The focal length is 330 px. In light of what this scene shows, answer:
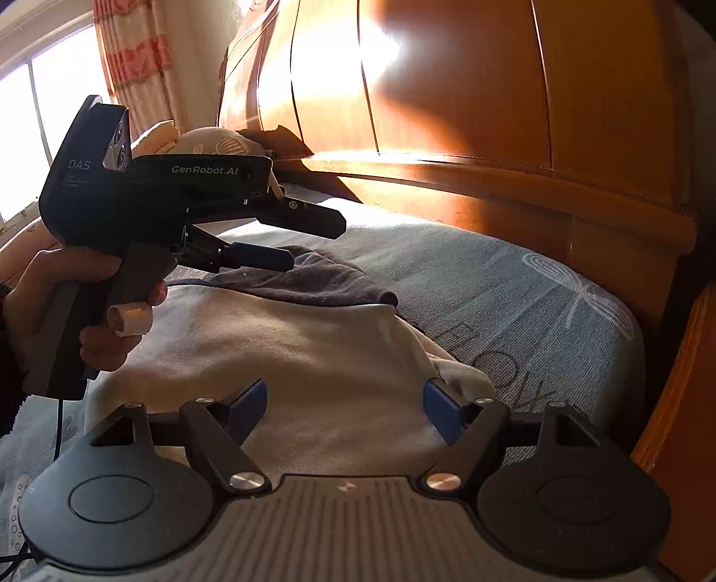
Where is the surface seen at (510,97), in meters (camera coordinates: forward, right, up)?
(0.203, 0.130, 0.167)

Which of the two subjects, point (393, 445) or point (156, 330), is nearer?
point (393, 445)

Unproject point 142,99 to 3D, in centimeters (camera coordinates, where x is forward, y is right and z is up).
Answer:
(166.5, -143.9, 146.4)

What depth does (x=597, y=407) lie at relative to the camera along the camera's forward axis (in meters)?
0.127

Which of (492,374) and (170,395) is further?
(492,374)

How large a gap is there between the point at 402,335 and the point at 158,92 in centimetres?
256.7

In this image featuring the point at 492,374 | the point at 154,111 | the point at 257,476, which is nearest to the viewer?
the point at 257,476

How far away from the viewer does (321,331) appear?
7.07 inches

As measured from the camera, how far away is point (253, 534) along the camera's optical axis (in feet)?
0.142

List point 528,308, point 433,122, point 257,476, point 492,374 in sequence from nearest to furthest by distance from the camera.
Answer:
point 257,476 < point 492,374 < point 528,308 < point 433,122

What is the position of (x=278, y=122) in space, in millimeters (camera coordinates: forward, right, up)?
(664, -156, 420)

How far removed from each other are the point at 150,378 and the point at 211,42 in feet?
8.245

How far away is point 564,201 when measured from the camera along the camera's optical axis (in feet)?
0.648

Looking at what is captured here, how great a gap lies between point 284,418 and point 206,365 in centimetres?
5.4

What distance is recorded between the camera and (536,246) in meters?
0.252

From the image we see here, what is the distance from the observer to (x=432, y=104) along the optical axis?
284 millimetres

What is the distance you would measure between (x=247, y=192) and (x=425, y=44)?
0.881 ft

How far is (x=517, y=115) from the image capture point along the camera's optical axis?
206 mm

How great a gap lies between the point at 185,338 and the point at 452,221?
0.282 meters

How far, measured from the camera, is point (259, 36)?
2.198 feet

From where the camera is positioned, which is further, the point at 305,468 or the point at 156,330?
the point at 156,330

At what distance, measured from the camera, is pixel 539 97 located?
180 millimetres

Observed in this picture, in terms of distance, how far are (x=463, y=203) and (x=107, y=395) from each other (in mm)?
339
